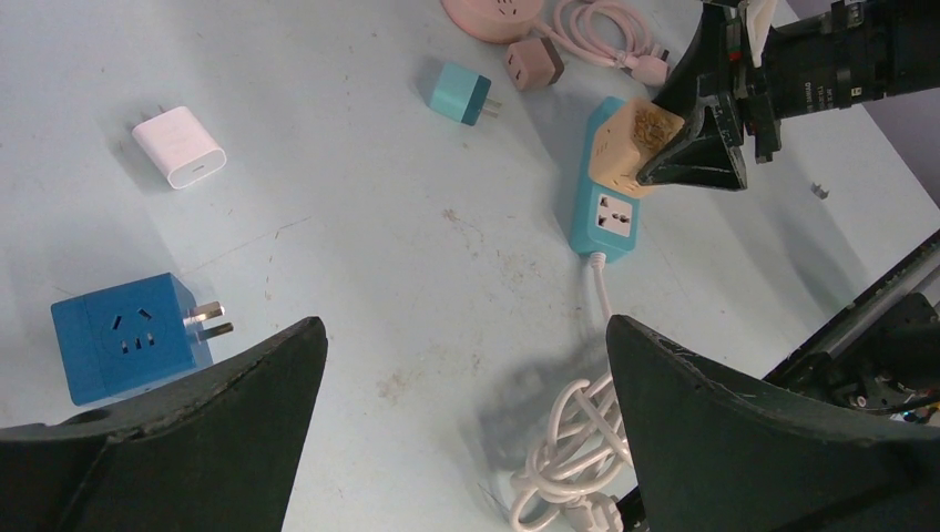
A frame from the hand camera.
Input: Does the white charger at (174, 139) surpass 20 mm in width? Yes or no?
Output: yes
Input: Does the small teal adapter at (461, 102) surpass 30 mm in width? Yes or no?
Output: yes
Input: Say which is more distant from the camera: the small teal adapter at (461, 102) or the white charger at (174, 139).
Output: small teal adapter
